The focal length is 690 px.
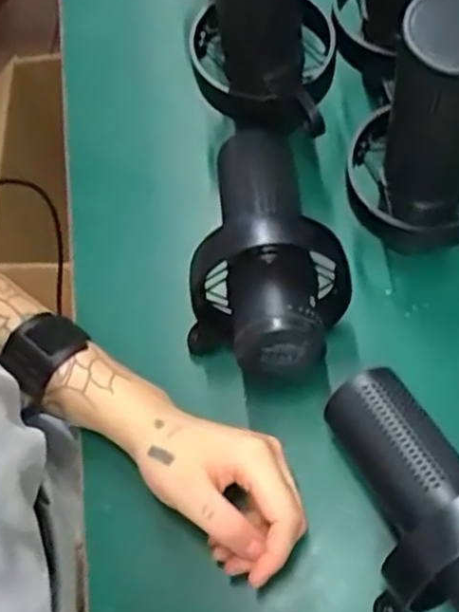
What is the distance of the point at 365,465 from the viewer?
1.324 feet

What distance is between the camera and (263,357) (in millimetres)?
410

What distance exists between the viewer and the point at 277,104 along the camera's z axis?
49.7cm

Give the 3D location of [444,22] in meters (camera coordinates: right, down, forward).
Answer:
(0.110, -0.140, 0.371)

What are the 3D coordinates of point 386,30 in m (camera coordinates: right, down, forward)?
(0.110, -0.183, 0.505)

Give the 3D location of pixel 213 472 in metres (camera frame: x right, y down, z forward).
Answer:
(-0.008, 0.093, 0.380)

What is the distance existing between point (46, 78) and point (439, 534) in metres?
0.997

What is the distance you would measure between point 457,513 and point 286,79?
31.8 cm

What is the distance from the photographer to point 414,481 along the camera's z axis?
368 millimetres

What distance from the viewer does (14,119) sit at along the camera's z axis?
1.188 metres

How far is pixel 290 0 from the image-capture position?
47.2cm

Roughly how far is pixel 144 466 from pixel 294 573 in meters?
0.128

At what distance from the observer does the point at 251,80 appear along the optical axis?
1.641 ft

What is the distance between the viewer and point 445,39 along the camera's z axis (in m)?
0.367

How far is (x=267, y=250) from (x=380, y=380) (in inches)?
4.12

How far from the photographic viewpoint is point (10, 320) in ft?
1.452

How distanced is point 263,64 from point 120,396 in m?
0.239
